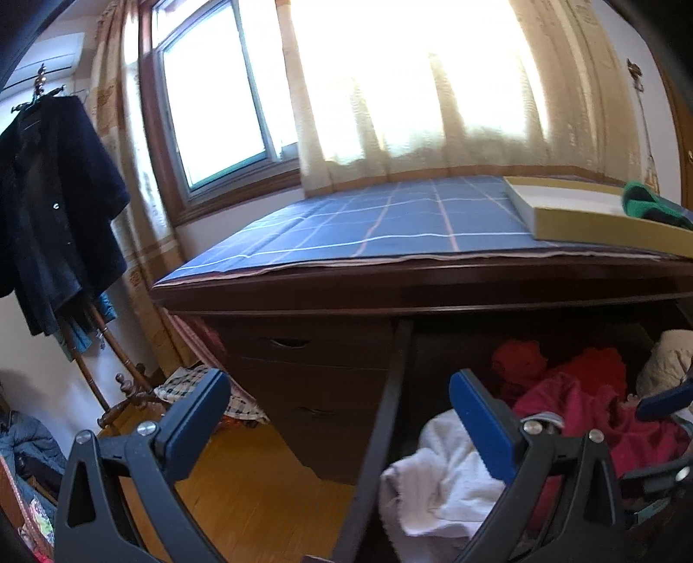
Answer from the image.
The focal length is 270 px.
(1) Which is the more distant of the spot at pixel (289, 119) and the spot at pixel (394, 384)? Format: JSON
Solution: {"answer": "spot at pixel (289, 119)"}
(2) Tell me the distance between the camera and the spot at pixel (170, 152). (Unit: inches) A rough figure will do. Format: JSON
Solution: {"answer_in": 38}
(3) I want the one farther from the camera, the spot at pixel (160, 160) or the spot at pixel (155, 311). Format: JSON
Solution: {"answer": "spot at pixel (155, 311)"}
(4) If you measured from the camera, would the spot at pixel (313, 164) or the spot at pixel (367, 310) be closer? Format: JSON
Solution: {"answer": "spot at pixel (367, 310)"}
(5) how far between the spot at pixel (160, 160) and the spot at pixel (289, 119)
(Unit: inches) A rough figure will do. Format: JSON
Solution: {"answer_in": 28}
